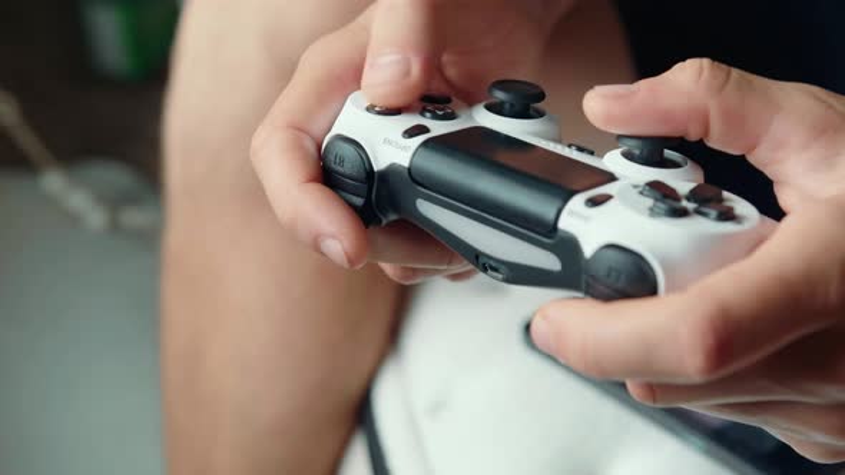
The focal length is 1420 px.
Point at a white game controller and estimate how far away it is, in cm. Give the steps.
Location: (537, 196)
Endpoints: (327, 140), (752, 248)
Span in pixels = sqrt((752 - 327)**2 + (248 - 140)**2) = 439 px
Actual span ~ 14.3 cm
Distance from the camera = focal length * actual span / span in pixels = 1420 * 14.3 / 439 = 46.3 cm
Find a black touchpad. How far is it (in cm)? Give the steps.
Location: (503, 176)
Endpoints: (413, 158), (615, 179)
Span in pixels = sqrt((615 - 413)**2 + (179 - 158)**2) = 203 px
Actual span ~ 6.6 cm
Distance from the camera = focal length * actual span / span in pixels = 1420 * 6.6 / 203 = 46.2 cm
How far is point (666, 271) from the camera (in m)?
0.418
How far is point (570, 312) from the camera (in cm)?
42.6
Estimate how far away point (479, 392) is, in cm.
62.4
